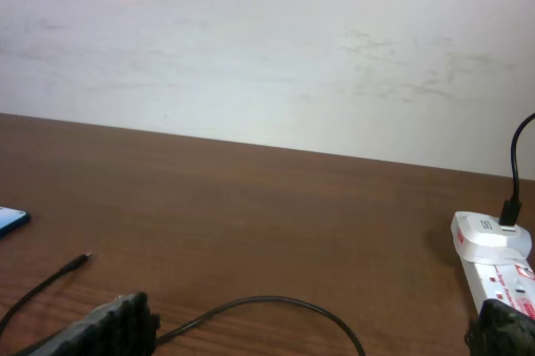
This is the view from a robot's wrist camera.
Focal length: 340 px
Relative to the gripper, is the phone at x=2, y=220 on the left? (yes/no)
Yes

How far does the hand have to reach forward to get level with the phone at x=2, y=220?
25.2 cm forward.

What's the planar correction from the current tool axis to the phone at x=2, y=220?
35.0 cm left, 11.7 cm down.

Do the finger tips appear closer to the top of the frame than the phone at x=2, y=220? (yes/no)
No.

